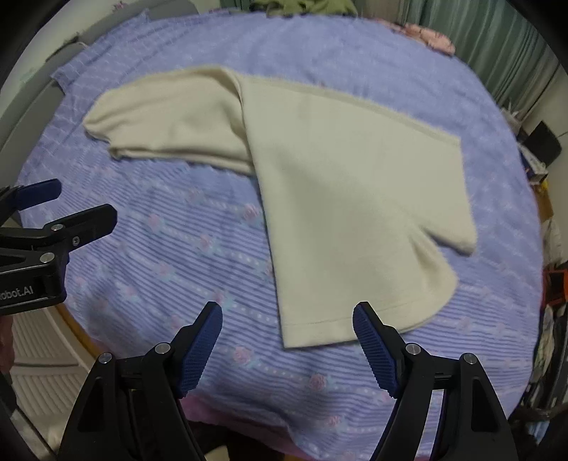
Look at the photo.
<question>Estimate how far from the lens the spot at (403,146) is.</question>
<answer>Roughly 27.7 centimetres from the viewpoint.</answer>
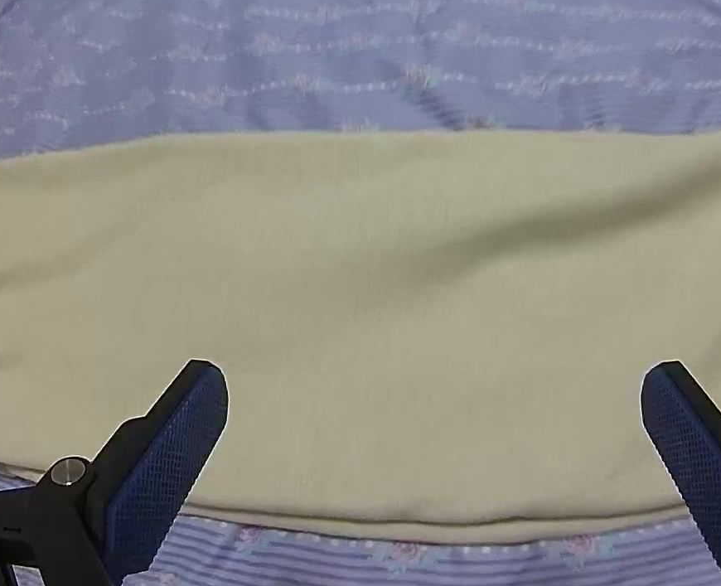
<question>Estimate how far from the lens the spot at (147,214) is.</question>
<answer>Roughly 33.7 centimetres from the viewpoint.</answer>
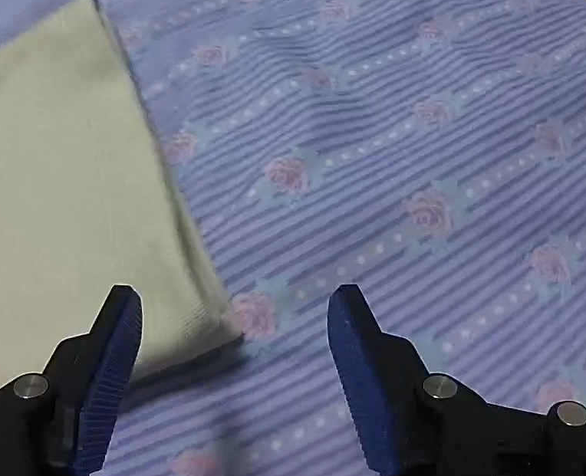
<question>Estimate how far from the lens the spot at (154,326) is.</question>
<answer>Roughly 17.3 centimetres from the viewpoint.</answer>
